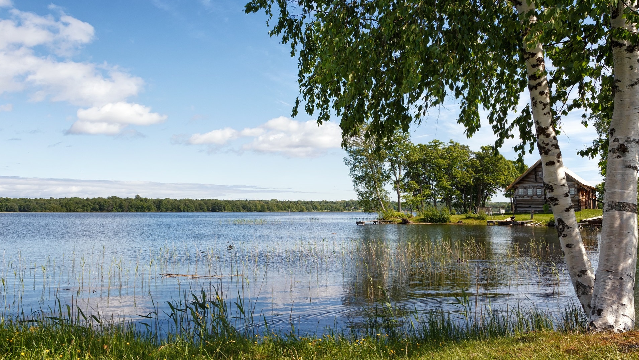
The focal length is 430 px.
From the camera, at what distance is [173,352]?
589 cm

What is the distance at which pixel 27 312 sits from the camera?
1096 cm

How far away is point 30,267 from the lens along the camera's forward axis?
61.5 feet

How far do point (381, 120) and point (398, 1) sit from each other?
7.68 ft

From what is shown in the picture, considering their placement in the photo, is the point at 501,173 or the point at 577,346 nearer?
the point at 577,346

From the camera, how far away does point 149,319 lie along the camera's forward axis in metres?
10.1

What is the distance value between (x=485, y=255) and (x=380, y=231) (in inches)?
743

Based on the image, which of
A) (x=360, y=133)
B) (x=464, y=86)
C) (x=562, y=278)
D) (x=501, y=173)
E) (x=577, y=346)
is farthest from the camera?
(x=501, y=173)

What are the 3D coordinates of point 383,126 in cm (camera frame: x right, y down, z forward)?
(112, -93, 750)

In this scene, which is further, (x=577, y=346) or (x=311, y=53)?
(x=311, y=53)

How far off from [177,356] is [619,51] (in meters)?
7.73

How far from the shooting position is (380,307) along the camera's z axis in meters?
11.2

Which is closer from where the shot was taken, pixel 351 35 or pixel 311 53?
pixel 351 35

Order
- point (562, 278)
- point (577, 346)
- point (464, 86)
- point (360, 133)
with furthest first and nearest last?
point (360, 133) → point (562, 278) → point (464, 86) → point (577, 346)

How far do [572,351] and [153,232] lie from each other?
46054 mm

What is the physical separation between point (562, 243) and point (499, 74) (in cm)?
355

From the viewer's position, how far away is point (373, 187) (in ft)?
197

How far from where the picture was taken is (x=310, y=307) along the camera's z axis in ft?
38.0

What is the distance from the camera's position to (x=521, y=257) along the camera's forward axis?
20.5 meters

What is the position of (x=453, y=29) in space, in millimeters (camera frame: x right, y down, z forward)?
(1852, -2072, 5874)

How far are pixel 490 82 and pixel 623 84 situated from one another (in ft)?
9.07

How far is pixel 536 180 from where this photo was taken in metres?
54.7

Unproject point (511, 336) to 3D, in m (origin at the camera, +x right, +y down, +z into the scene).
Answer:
(2.89, 2.36, 6.37)
